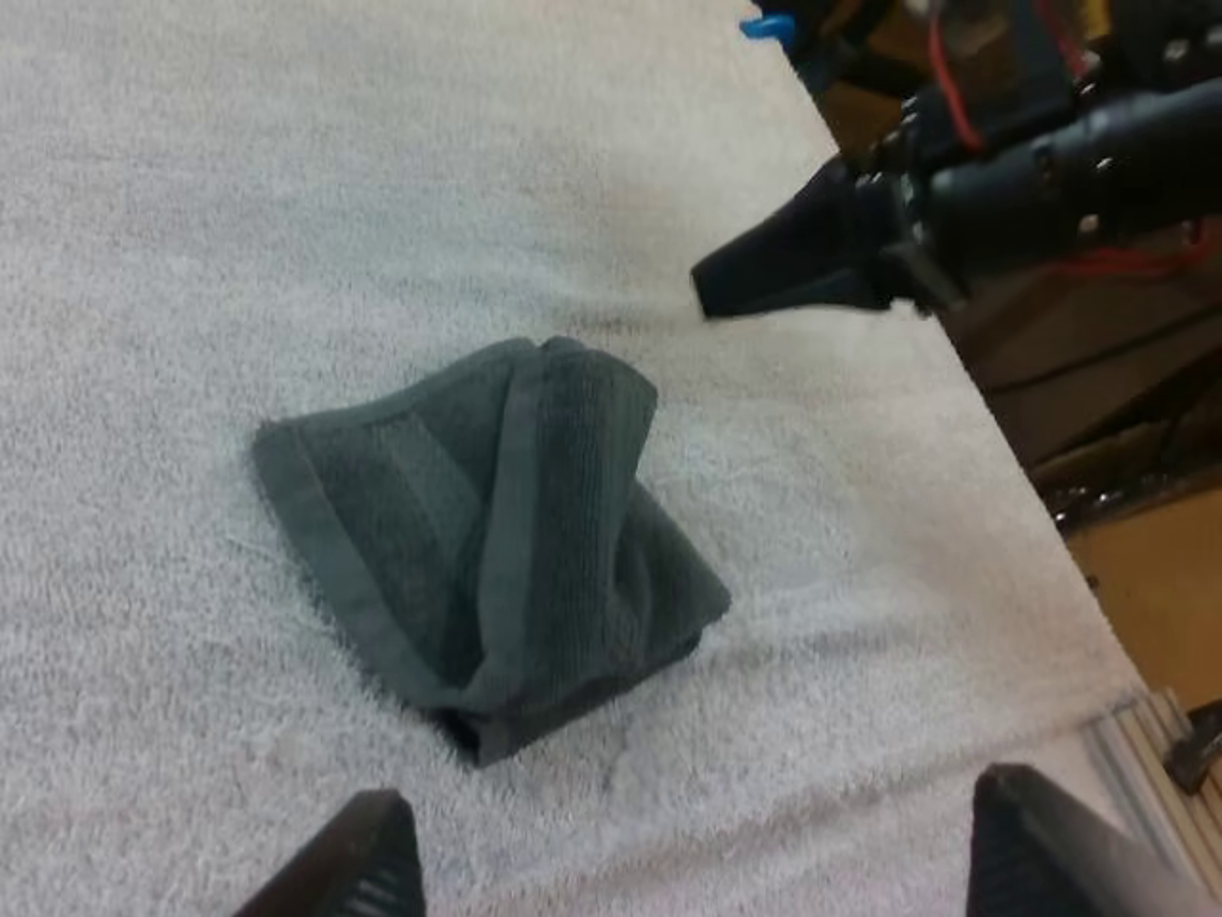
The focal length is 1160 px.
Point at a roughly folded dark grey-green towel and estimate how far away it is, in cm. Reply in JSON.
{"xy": [501, 537], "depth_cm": 35.7}
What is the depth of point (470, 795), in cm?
32.7
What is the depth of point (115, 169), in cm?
35.9
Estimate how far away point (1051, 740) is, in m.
0.50
